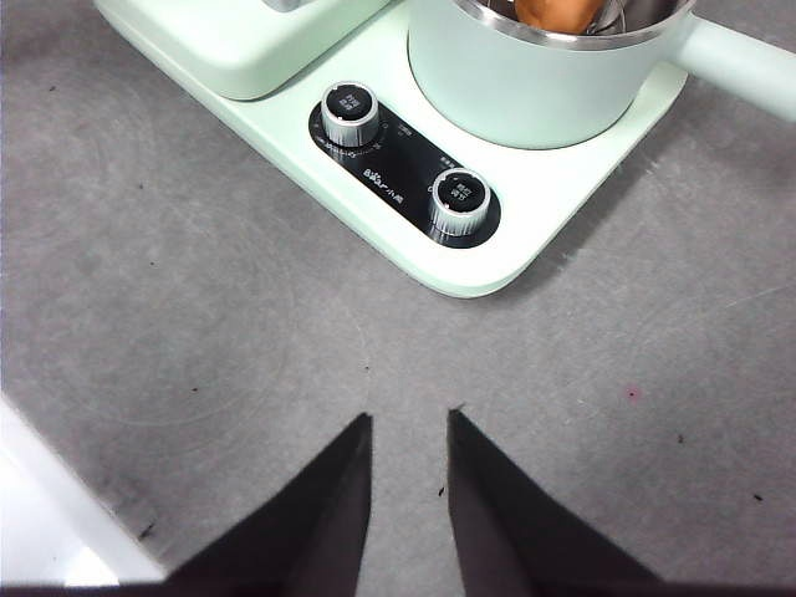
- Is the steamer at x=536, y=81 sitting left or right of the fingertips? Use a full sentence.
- In the photo, the steamer at x=536, y=81 is found to the right of the gripper.
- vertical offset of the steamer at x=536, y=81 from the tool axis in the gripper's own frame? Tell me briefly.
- The gripper should go 0.071 m up.
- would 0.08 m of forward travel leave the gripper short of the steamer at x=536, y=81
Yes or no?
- yes
